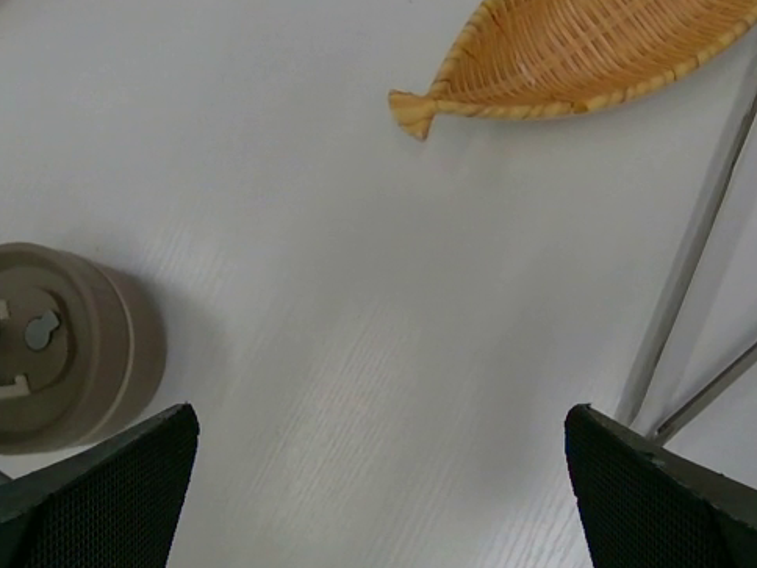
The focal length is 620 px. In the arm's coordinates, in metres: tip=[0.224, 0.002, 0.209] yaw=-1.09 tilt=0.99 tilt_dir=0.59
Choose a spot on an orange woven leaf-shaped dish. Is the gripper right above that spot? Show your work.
Orange woven leaf-shaped dish: at (573, 35)
Spot straight below the gripper: (438, 413)
Gap right in the picture ≈ 0.078 m
Gap up in the picture ≈ 0.210 m
Picture right, in the arm's axes = (cos(yaw), sin(yaw)) = (cos(-1.09), sin(-1.09)) = (0.462, -0.887)
Picture up, in the arm's axes = (-sin(yaw), cos(yaw)) = (0.887, 0.462)
Move = gap right · picture right + gap up · picture up = 0.078 · (0.462, -0.887) + 0.210 · (0.887, 0.462) = (0.222, 0.028) m
Target = tip + move = (0.224, 0.002) + (0.222, 0.028) = (0.446, 0.030) m
Distance to move = √(0.222² + 0.028²) = 0.224 m
Lined up (within 0.02 m)? 0.224 ≥ 0.02, so no
